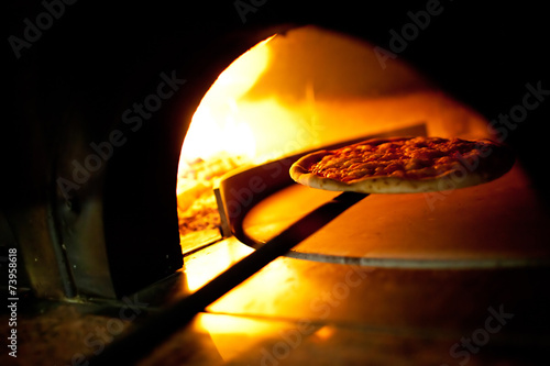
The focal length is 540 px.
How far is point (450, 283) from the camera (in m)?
0.59
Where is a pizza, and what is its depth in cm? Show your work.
Location: (403, 165)
Edges: (290, 172), (513, 158)
Apparent size = √((513 − 290)² + (172 − 158)²) = 223 px
Actual size ≈ 32.4 cm
Depth = focal length × actual size / apparent size = 540 × 32.4 / 223 = 78.5 cm
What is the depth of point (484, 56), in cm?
70.6
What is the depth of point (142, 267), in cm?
67.7
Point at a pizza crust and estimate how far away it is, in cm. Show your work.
Location: (404, 184)
Edges: (294, 179), (509, 168)
Apparent size = √((509 − 294)² + (179 − 168)²) = 215 px
Actual size ≈ 28.7 cm
Depth = focal length × actual size / apparent size = 540 × 28.7 / 215 = 72.1 cm
